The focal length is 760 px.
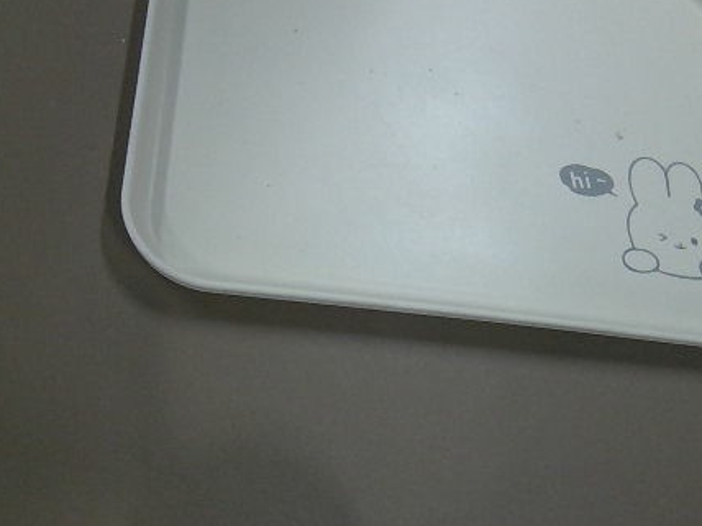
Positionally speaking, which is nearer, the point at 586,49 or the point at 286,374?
the point at 286,374

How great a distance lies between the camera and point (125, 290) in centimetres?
28.0

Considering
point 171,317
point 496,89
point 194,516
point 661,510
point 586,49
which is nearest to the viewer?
point 194,516

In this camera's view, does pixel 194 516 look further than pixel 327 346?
No

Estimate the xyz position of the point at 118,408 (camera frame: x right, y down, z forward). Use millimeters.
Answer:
(-80, 51, 263)

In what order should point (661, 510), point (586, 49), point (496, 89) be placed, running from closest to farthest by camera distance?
point (661, 510)
point (496, 89)
point (586, 49)

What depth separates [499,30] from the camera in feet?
1.242

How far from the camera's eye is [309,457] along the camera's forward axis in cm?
27.4

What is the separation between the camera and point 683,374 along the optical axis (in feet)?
1.087

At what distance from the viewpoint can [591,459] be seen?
303mm

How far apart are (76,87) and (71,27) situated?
0.029 meters

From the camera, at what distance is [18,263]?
0.274 meters

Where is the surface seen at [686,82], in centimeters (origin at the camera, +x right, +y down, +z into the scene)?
(17.5, -9.4, 40.1)

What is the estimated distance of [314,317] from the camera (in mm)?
295

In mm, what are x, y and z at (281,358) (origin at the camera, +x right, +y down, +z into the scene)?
(-26, 36, 285)

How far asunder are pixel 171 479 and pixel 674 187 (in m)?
0.270

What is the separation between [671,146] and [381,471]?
22.5cm

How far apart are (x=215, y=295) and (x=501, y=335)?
0.118 m

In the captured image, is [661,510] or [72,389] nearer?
[72,389]

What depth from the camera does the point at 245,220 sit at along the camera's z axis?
30.2 cm

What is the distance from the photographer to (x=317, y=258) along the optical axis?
30.4cm

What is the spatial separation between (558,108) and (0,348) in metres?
0.265

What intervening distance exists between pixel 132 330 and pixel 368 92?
14.8cm
